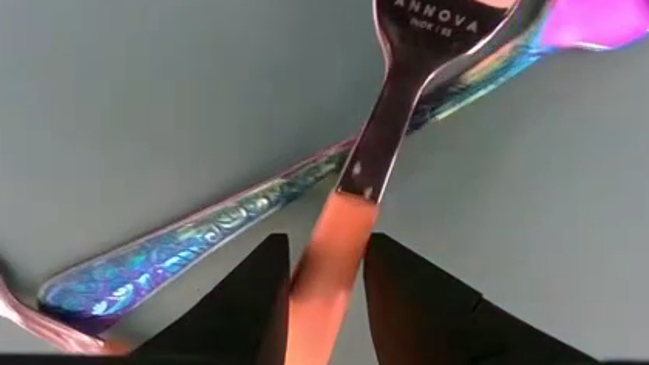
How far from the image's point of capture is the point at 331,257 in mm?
106

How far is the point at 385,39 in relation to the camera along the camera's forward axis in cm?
10.0

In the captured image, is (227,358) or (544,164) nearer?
(227,358)

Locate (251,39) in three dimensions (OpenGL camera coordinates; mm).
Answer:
(-16, 31, -105)

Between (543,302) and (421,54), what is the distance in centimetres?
7.4

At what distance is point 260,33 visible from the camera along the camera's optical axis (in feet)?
0.34

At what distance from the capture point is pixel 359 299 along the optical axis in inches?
5.15

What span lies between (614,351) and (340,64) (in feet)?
0.35

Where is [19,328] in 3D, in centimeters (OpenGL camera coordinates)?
(-8.7, -4.2, -13.5)

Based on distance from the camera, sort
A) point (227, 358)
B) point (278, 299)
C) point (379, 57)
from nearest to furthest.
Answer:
point (227, 358) < point (278, 299) < point (379, 57)

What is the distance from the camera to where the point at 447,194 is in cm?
12.1

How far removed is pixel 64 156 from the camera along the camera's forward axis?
0.12 meters

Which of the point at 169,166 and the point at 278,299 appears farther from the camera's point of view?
the point at 169,166

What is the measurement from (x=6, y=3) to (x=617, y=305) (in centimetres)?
16.2

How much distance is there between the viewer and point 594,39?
0.10 m

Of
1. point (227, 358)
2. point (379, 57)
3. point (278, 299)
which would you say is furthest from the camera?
point (379, 57)

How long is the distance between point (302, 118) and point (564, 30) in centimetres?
5.7

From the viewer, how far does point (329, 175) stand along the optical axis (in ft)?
0.39

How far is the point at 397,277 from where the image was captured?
0.09 meters

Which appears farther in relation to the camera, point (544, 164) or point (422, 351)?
point (544, 164)

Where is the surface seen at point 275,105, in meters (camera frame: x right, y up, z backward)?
(-0.011, 0.017, -0.112)

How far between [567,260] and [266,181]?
0.249 ft

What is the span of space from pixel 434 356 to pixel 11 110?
106 mm
